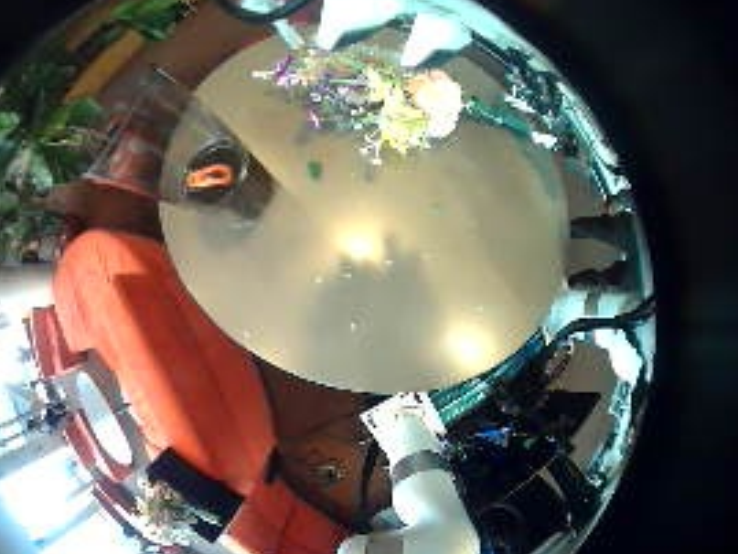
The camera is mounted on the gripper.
the point at (240, 182) camera depth (centimeters):
21.4
distance from camera to the point at (212, 467) (centimeters):
36.1
farther object (the point at (201, 182) | the point at (347, 349)):
point at (347, 349)
which farther the point at (229, 377) or the point at (426, 484):
point at (229, 377)
